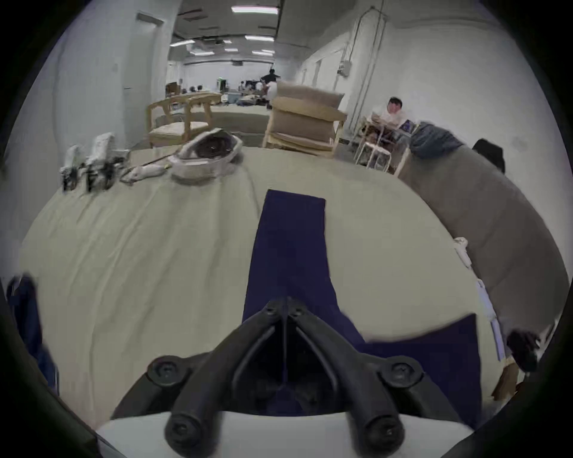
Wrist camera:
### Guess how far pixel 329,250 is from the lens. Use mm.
approximately 330 mm

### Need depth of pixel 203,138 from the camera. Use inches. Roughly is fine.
approximately 18 in

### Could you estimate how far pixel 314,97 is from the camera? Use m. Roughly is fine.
approximately 0.79 m

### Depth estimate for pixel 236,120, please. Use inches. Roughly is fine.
approximately 56 in

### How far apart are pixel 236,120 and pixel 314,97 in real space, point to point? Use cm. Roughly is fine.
approximately 96 cm

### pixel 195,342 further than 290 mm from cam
no

